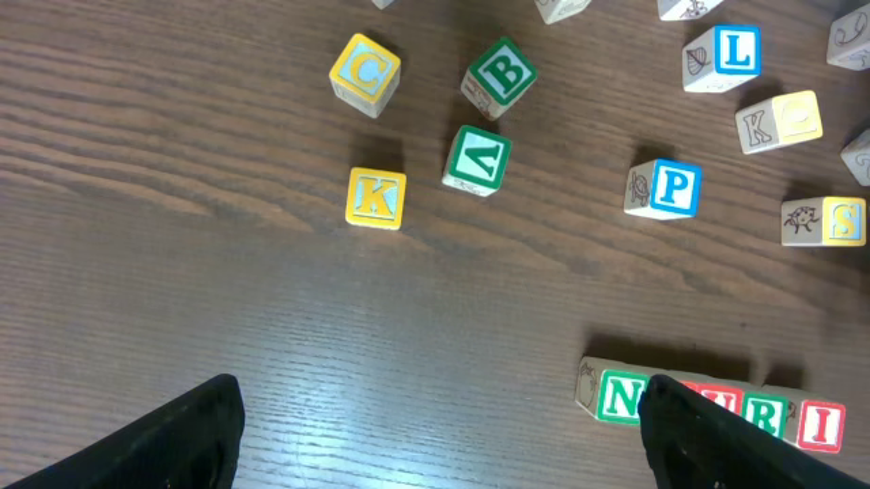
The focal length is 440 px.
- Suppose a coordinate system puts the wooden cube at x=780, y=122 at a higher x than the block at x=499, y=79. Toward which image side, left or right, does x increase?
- Right
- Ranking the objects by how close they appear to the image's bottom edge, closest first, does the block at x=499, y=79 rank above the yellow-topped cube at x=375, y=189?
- No
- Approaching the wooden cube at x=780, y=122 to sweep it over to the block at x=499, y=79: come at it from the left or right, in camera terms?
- Right
